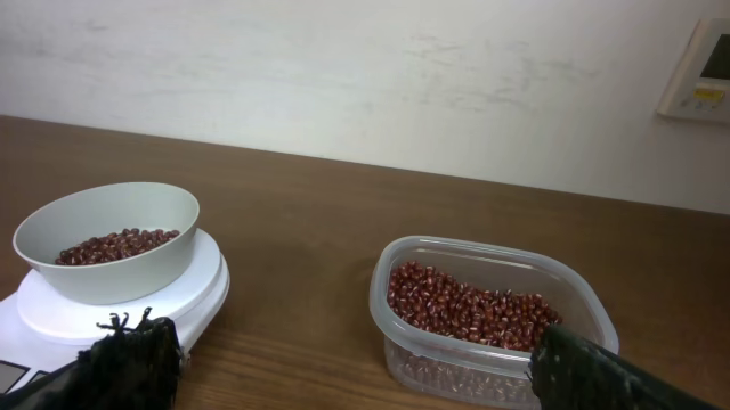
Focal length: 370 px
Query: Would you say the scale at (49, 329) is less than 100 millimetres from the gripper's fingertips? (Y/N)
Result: N.
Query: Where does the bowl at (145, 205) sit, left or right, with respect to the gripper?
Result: For the bowl at (145, 205), it's left.
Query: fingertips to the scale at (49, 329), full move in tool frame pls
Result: Move 215 millimetres to the left, 111 millimetres down and 119 millimetres forward.
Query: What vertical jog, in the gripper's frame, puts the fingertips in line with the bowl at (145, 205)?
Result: The TCP, moving up or down in the end effector's frame to center on the bowl at (145, 205), needs to go 68 millimetres down.
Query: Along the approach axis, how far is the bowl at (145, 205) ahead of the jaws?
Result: About 230 millimetres along the axis.
